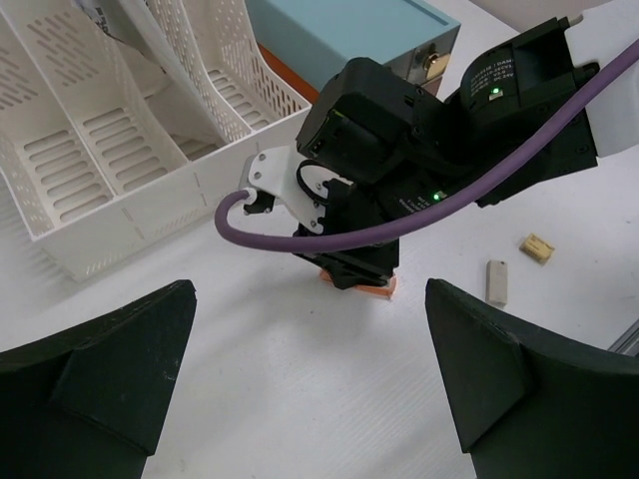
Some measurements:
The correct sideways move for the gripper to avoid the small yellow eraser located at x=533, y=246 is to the left.
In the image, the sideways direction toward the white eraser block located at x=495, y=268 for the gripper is right.
